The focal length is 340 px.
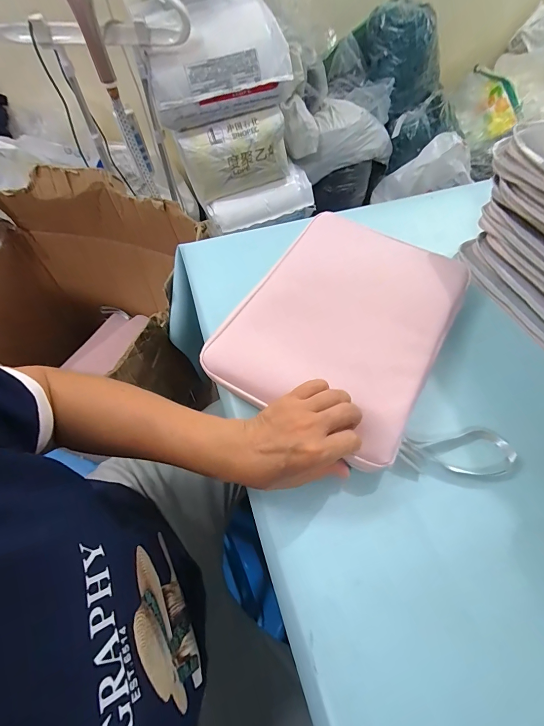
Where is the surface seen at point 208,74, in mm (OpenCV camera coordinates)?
(-160, -726, 853)

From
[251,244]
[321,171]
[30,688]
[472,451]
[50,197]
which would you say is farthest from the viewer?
[321,171]

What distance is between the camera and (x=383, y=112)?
1279 millimetres

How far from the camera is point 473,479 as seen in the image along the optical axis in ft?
1.10

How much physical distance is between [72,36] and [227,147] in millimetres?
408

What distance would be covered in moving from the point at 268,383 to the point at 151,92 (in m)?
0.90

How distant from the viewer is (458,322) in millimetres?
401

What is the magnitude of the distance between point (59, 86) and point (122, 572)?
47.97 inches

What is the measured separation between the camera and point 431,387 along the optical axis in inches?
14.77

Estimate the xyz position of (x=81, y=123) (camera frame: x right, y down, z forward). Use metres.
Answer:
(-0.613, -0.771, 1.090)

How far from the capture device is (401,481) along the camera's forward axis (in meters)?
0.33

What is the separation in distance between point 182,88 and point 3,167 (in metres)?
0.58

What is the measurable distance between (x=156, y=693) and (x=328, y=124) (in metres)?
1.46

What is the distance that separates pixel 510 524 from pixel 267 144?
1.09 metres

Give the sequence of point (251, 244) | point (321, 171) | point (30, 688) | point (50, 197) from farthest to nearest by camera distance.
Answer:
1. point (321, 171)
2. point (50, 197)
3. point (251, 244)
4. point (30, 688)

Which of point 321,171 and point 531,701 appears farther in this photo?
point 321,171

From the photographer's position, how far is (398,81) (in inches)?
48.05

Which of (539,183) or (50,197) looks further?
(50,197)

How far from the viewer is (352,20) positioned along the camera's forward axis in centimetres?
138.5

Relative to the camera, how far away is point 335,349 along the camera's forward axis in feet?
1.17

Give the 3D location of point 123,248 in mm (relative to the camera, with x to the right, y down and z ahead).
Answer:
(-373, -289, 852)

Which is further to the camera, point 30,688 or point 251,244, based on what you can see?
point 251,244

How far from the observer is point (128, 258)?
0.89 metres
